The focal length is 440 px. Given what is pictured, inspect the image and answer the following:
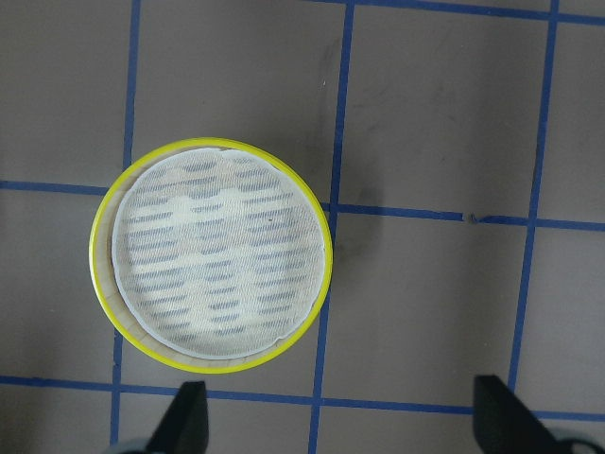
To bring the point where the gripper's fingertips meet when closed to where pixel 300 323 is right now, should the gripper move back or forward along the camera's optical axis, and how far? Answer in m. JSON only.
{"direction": "forward", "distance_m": 0.275}

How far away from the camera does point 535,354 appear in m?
0.54

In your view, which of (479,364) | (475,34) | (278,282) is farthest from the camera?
(479,364)

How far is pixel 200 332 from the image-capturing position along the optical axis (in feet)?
1.50

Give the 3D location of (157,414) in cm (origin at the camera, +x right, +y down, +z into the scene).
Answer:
(-18.6, 23.5, 53.8)

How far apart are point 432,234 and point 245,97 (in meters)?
0.27

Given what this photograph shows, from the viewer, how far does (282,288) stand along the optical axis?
1.474 ft

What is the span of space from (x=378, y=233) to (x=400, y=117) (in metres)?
0.14

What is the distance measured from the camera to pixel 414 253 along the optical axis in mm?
526

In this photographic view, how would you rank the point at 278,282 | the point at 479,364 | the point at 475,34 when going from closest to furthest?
the point at 278,282 < the point at 475,34 < the point at 479,364

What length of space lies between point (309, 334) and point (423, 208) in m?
0.20

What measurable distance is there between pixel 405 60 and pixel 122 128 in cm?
33.8

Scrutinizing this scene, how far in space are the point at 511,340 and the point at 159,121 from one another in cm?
50.0

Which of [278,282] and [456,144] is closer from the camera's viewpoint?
[278,282]

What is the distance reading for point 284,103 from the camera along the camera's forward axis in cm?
50.8

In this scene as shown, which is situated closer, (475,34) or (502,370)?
(475,34)

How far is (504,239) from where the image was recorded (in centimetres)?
52.6

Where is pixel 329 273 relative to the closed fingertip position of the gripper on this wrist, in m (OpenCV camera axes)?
(0.009, -0.013, 0.258)

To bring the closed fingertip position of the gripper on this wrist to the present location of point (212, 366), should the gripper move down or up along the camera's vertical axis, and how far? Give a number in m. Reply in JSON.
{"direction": "down", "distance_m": 0.084}

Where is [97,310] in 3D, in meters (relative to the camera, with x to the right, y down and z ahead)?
(-0.253, 0.104, 0.526)

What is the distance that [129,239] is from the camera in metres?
0.44

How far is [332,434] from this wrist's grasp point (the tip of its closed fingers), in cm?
43.4

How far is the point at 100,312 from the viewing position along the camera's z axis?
1.725 ft

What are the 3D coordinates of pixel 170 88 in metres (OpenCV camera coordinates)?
(-0.159, -0.157, 0.505)

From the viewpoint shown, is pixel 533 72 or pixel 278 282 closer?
pixel 278 282

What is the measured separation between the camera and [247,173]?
424mm

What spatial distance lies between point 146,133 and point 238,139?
107 millimetres
